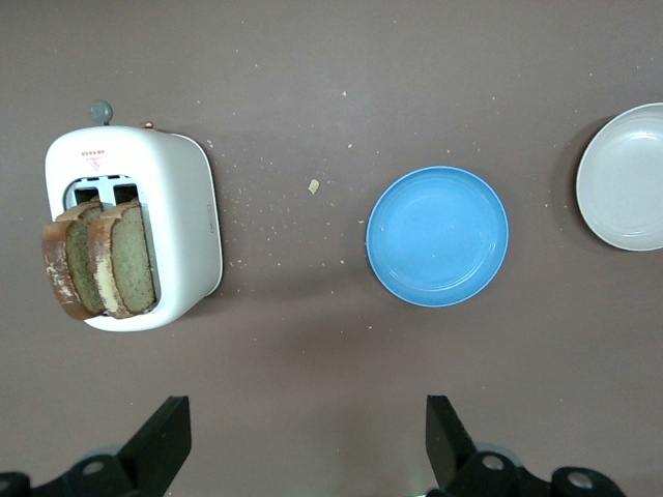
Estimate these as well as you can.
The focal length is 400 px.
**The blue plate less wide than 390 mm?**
yes

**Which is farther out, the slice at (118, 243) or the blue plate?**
the blue plate

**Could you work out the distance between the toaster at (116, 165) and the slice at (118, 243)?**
about 92 mm

